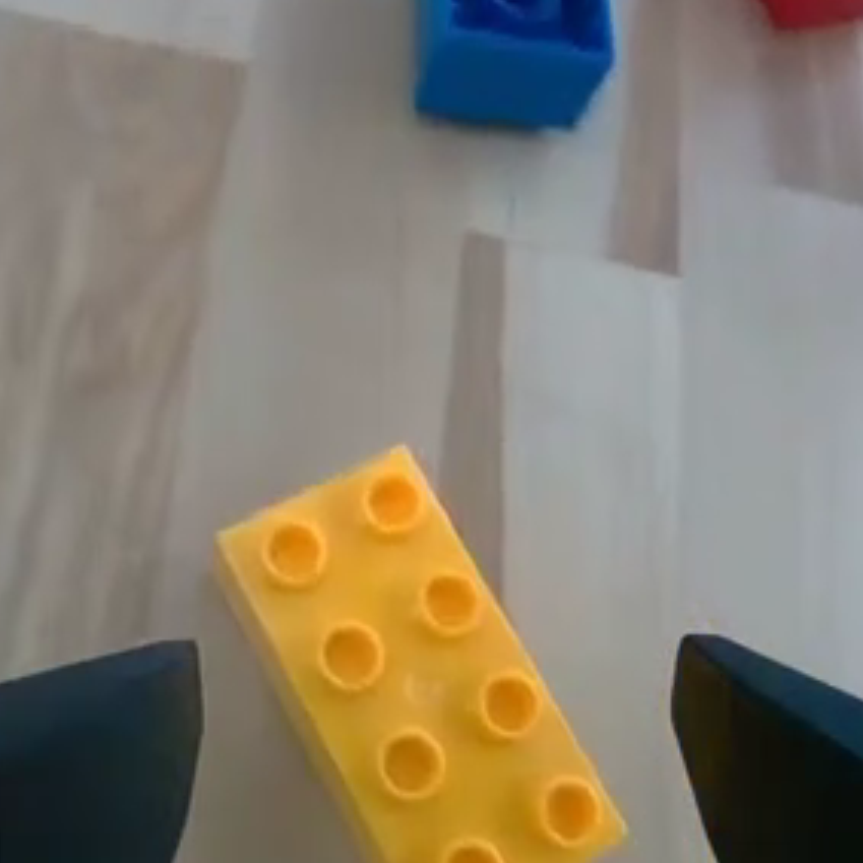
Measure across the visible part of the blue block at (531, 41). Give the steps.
True size ≈ 3.4 cm
Opposite edges: (419, 41), (611, 41)
Apparent size = 611 - 419 = 192 px
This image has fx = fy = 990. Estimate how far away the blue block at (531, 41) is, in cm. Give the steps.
Depth = focal length × true size / apparent size = 990 × 3.4 / 192 = 17.5 cm
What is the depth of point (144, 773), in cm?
8.5
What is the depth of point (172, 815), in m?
0.093
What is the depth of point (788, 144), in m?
0.204
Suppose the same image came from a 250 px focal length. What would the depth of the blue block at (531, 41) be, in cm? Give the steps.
Depth = focal length × true size / apparent size = 250 × 3.4 / 192 = 4.4 cm
